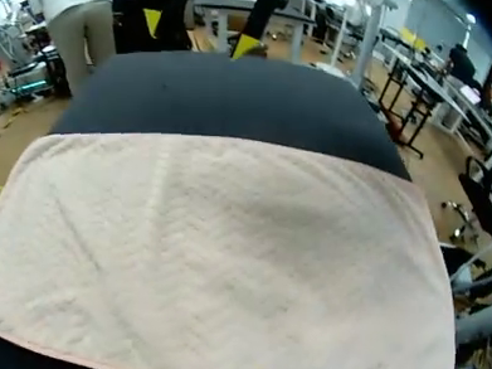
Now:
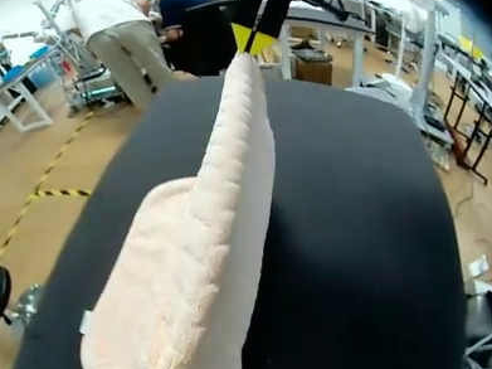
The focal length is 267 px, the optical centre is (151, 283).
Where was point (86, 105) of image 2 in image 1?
[15, 101]
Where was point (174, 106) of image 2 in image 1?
[117, 74]
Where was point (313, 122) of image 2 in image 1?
[262, 84]
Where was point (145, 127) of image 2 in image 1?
[87, 93]
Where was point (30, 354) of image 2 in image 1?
out of view
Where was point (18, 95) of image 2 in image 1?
out of view
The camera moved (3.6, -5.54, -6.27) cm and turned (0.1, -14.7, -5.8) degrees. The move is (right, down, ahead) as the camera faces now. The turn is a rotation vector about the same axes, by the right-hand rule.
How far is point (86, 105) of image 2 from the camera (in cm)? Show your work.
Match in image 1: (15, 101)
Lens distortion: too large to triangulate
Depth by eye ≈ 215.1 cm
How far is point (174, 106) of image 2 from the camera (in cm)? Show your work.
Match in image 1: (117, 74)
Lens distortion: too large to triangulate
Depth by eye ≈ 51.8 cm
